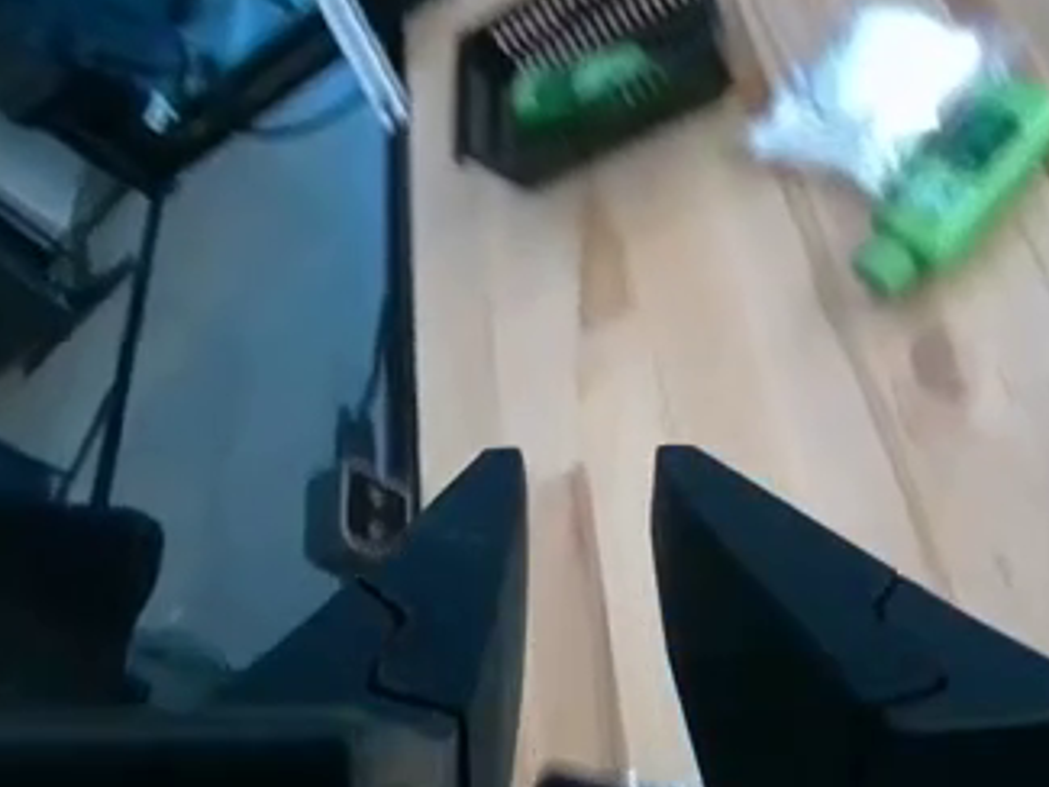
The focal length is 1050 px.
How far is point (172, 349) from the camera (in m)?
2.479
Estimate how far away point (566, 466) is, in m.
0.479
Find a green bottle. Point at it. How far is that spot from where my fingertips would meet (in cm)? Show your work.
Where the fingertips would meet: pixel (606, 482), depth ≈ 10.9 cm
Green bottle: pixel (976, 162), depth ≈ 40.3 cm
Forward = object depth − fingertip depth = 40.3 − 10.9 = 29.4 cm
Right of the fingertips ≈ 17.1 cm
Down from the fingertips ≈ -7.3 cm
Distance = √(forward² + right² + down²) = √(29.4² + 17.1² + (-7.3)²) = 34.8 cm
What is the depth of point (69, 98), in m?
0.809
